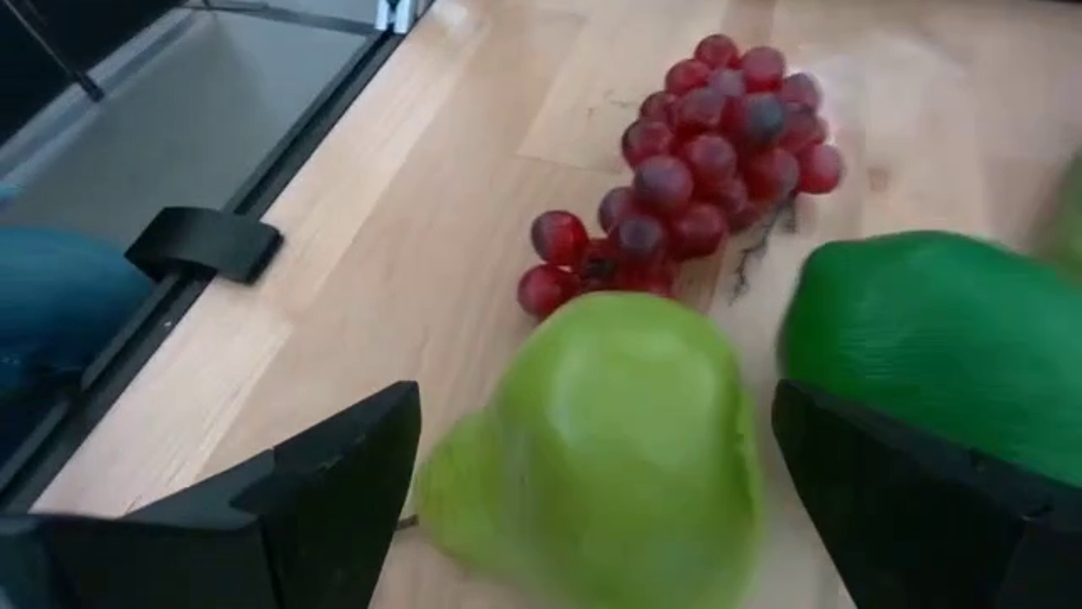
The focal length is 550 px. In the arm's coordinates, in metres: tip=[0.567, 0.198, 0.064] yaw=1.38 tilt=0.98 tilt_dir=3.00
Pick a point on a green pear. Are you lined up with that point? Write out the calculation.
Green pear: pixel (592, 484)
Spot straight below the gripper: (596, 401)
Offset right in the image ≈ -0.002 m
Offset up in the image ≈ -0.016 m
Image right, in the arm's axes = (cos(yaw), sin(yaw)) = (cos(1.38), sin(1.38)) = (0.190, 0.982)
Image up, in the arm's axes = (-sin(yaw), cos(yaw)) = (-0.982, 0.190)
Move = offset right × image right + offset up × image up = -0.002 × (0.190, 0.982) + (-0.016) × (-0.982, 0.190) = (0.015, -0.005) m
Goal = tip + move = (0.567, 0.198) + (0.015, -0.005) = (0.582, 0.193) m
Length of the move = √(0.015² + (-0.005)²) = 0.016 m
Lined up (within 0.02 m)? 0.016 < 0.02, so yes
